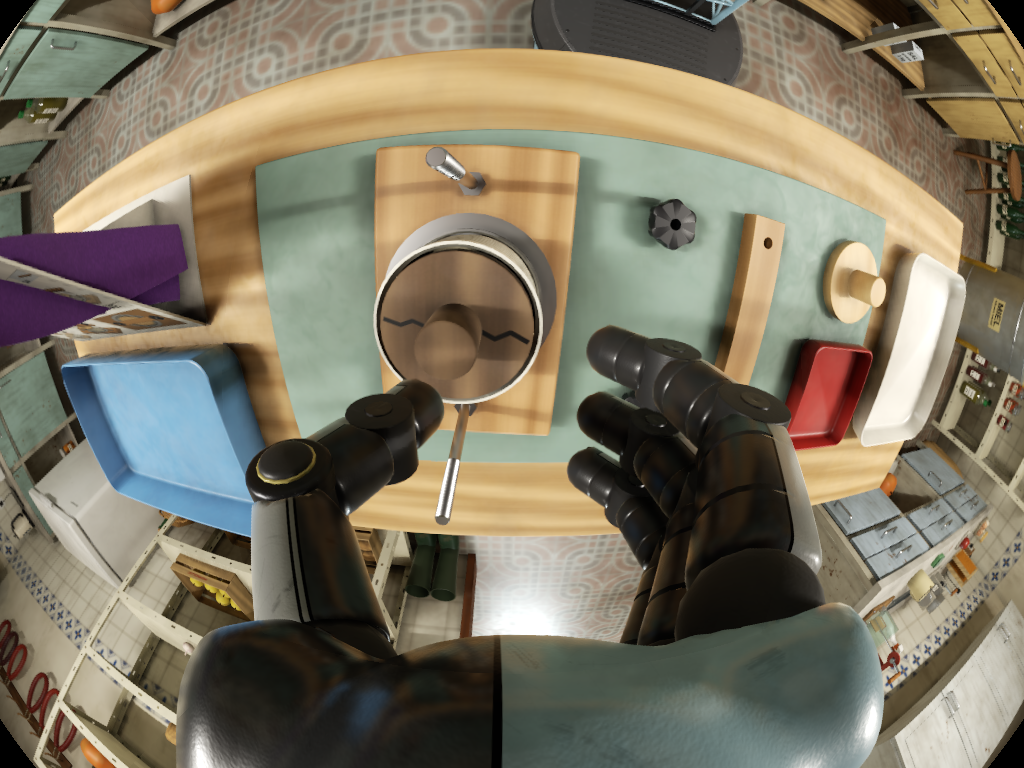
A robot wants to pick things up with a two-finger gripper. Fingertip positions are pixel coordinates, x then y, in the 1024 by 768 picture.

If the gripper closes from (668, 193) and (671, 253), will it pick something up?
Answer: Yes

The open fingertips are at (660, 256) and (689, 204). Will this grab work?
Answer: Yes

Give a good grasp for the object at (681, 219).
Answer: [[663, 259], [668, 188]]

